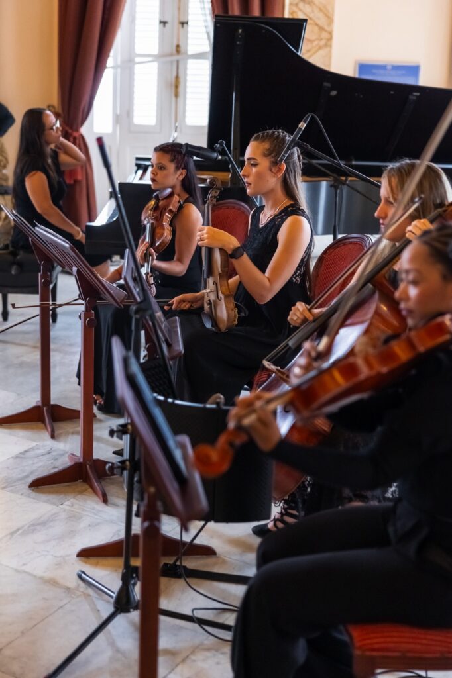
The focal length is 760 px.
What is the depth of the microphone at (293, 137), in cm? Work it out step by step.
Opposite edges: (308, 113), (280, 163)
Actual size across the line of sight ≈ 19.2 cm
Size in the image = √((308 - 280)² + (163 - 113)²) = 57 px
Depth = focal length × actual size / size in the image = 760 × 19.2 / 57 = 256.0 cm
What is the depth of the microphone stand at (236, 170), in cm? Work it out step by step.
Opposite edges: (217, 142), (258, 205)
Actual size across the line of sight ≈ 33.8 cm
Size in the image = √((258 - 217)² + (205 - 142)²) = 75 px
Depth = focal length × actual size / size in the image = 760 × 33.8 / 75 = 342.5 cm
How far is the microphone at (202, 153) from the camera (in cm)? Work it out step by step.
Opposite edges: (183, 149), (221, 157)
Actual size across the line of sight ≈ 15.5 cm
Size in the image = √((221 - 183)² + (157 - 149)²) = 39 px
Depth = focal length × actual size / size in the image = 760 × 15.5 / 39 = 302.1 cm
